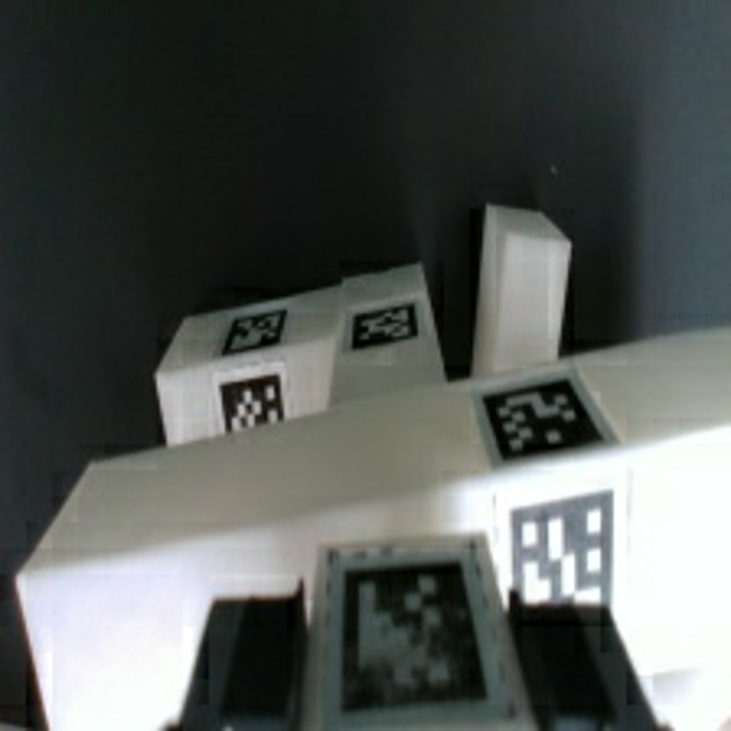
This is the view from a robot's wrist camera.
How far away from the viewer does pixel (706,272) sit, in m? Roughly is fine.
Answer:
0.19 m.
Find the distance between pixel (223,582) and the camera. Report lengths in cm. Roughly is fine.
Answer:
10 cm.
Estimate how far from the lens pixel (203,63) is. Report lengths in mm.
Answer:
181 mm.
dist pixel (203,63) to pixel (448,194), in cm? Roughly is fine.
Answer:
9 cm.
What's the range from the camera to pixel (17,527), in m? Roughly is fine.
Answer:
0.21 m.
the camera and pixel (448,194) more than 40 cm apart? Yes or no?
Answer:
No.
